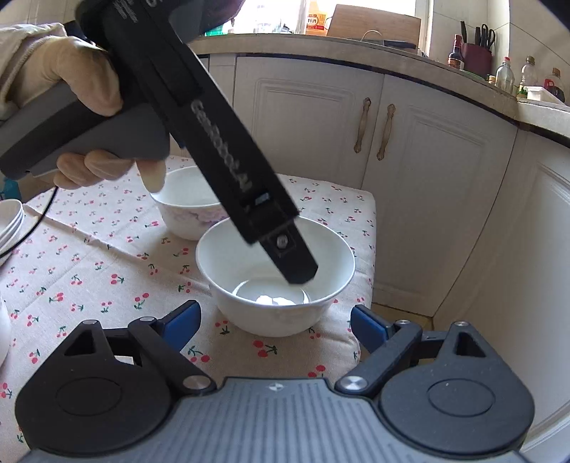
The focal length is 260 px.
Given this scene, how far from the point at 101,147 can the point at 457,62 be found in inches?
42.20

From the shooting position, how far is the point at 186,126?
0.07 metres

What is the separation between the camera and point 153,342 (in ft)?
0.25

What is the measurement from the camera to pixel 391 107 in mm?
501

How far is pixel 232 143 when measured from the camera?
0.243 ft

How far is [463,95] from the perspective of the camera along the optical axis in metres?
0.41

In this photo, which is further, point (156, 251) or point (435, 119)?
point (435, 119)

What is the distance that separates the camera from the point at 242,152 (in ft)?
0.25

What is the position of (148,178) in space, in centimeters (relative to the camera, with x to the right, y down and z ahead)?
(-7.3, -3.7, 13.6)

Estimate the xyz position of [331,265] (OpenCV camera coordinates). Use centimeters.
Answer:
(4.0, 1.5, 19.0)

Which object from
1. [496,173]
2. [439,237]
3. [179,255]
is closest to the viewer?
[179,255]

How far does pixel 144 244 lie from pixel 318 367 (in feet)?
0.68

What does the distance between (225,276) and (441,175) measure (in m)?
0.59

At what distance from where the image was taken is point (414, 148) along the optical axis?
0.53 metres

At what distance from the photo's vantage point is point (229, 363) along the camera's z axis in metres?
0.16

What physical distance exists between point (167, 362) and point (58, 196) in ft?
1.50

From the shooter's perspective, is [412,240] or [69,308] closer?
[69,308]

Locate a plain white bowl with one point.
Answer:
[274, 274]
